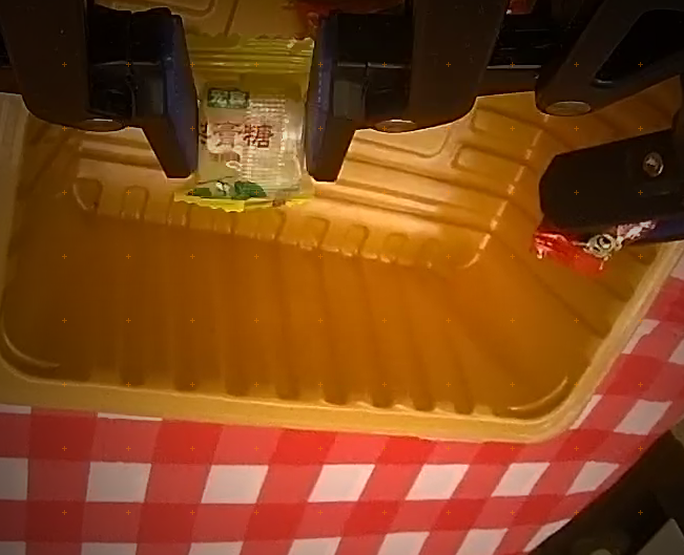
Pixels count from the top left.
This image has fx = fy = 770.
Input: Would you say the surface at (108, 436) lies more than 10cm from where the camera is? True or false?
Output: true
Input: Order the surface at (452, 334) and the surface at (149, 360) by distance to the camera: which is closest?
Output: The surface at (149, 360).
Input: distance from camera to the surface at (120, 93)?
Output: Somewhere near 9.9cm.
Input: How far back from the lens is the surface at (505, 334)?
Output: Estimated at 29.2cm.
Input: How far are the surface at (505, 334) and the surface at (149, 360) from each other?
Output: It's about 13.7cm.
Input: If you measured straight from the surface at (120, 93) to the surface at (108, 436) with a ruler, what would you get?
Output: It comes to 24.7cm.
